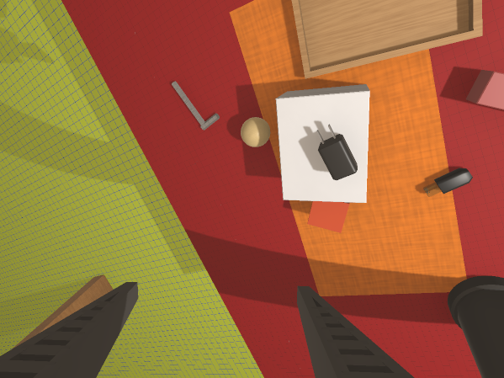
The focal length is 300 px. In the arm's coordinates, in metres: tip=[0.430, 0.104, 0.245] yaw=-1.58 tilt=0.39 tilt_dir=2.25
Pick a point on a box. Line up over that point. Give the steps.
Box: at (305, 141)
Spot straight below the gripper: (305, 133)
Gap right in the picture ≈ 0.001 m
Gap up in the picture ≈ -0.010 m
Picture right, in the arm's axes = (cos(yaw), sin(yaw)) = (cos(-1.58), sin(-1.58)) = (-0.009, -1.000)
Picture up, in the arm's axes = (-sin(yaw), cos(yaw)) = (1.000, -0.009)
Move = gap right × picture right + gap up × picture up = 0.001 × (-0.009, -1.000) + (-0.010) × (1.000, -0.009) = (-0.010, -0.001) m
New position = tip + move = (0.430, 0.104) + (-0.010, -0.001) = (0.420, 0.103) m
Length of the move = √((-0.010)² + (-0.001)²) = 0.010 m
Lined up before moving (within 0.02 m)? 0.010 < 0.02, so yes
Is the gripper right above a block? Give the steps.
Block: at (328, 215)
Spot straight below the gripper: (305, 133)
Gap right in the picture ≈ 0.036 m
Gap up in the picture ≈ -0.111 m
Picture right, in the arm's axes = (cos(yaw), sin(yaw)) = (cos(-1.58), sin(-1.58)) = (-0.009, -1.000)
Picture up, in the arm's axes = (-sin(yaw), cos(yaw)) = (1.000, -0.009)
Move = gap right × picture right + gap up × picture up = 0.036 × (-0.009, -1.000) + (-0.111) × (1.000, -0.009) = (-0.111, -0.035) m
New position = tip + move = (0.430, 0.104) + (-0.111, -0.035) = (0.319, 0.069) m
Length of the move = √((-0.111)² + (-0.035)²) = 0.116 m
Lined up (within 0.02 m)? 0.116 ≥ 0.02, so no
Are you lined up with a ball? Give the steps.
Ball: at (255, 132)
Spot straight below the gripper: (305, 133)
Gap right in the picture ≈ -0.066 m
Gap up in the picture ≈ -0.013 m
Picture right, in the arm's axes = (cos(yaw), sin(yaw)) = (cos(-1.58), sin(-1.58)) = (-0.009, -1.000)
Picture up, in the arm's axes = (-sin(yaw), cos(yaw)) = (1.000, -0.009)
Move = gap right × picture right + gap up × picture up = -0.066 × (-0.009, -1.000) + (-0.013) × (1.000, -0.009) = (-0.012, 0.066) m
New position = tip + move = (0.430, 0.104) + (-0.012, 0.066) = (0.418, 0.170) m
Length of the move = √((-0.012)² + 0.066²) = 0.067 m
Lined up (within 0.02 m)? 0.067 ≥ 0.02, so no
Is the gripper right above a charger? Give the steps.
Charger: at (336, 156)
Spot straight below the gripper: (305, 133)
Gap right in the picture ≈ 0.036 m
Gap up in the picture ≈ -0.015 m
Picture right, in the arm's axes = (cos(yaw), sin(yaw)) = (cos(-1.58), sin(-1.58)) = (-0.009, -1.000)
Picture up, in the arm's axes = (-sin(yaw), cos(yaw)) = (1.000, -0.009)
Move = gap right × picture right + gap up × picture up = 0.036 × (-0.009, -1.000) + (-0.015) × (1.000, -0.009) = (-0.015, -0.036) m
New position = tip + move = (0.430, 0.104) + (-0.015, -0.036) = (0.415, 0.068) m
Length of the move = √((-0.015)² + (-0.036)²) = 0.039 m
Lined up (within 0.02 m)? 0.039 ≥ 0.02, so no
